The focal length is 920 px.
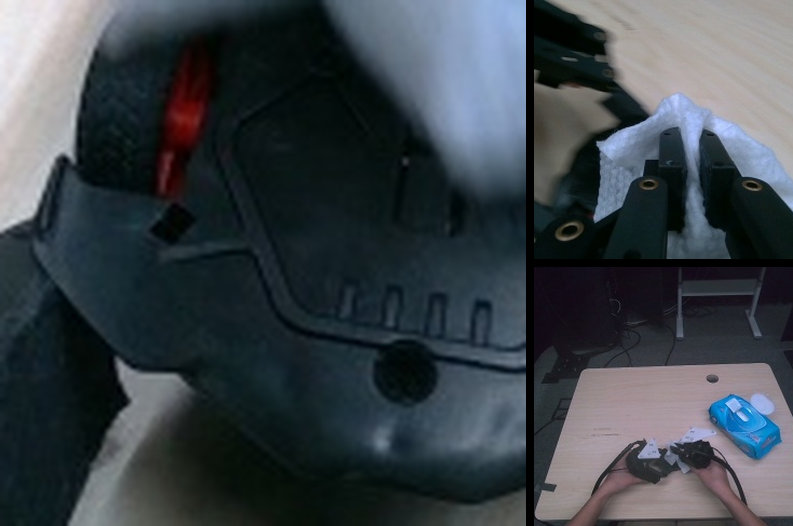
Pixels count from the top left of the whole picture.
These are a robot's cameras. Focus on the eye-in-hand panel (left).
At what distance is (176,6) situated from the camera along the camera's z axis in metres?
0.07

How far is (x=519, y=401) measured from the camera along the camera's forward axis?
0.230 ft

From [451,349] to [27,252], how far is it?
38 mm

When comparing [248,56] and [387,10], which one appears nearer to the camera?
[387,10]

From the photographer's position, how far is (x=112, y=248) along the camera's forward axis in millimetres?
77

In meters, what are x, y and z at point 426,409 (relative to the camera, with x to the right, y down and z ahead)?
(0.012, 0.011, 0.070)

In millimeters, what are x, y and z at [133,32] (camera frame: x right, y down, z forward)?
(-11, -20, 79)

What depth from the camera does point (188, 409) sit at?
0.11 m

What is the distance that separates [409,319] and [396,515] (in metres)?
0.04

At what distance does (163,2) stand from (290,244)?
0.85 inches

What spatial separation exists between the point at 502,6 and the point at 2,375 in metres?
0.04

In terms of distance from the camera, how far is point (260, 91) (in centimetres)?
7.9

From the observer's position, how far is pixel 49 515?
0.08 metres

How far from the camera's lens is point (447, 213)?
0.246ft

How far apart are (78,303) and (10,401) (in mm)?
10

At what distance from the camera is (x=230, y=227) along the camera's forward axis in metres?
0.08

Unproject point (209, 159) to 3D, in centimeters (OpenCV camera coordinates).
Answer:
(-0.4, -0.9, 7.8)

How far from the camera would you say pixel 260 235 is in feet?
0.25

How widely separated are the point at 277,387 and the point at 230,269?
0.01 m
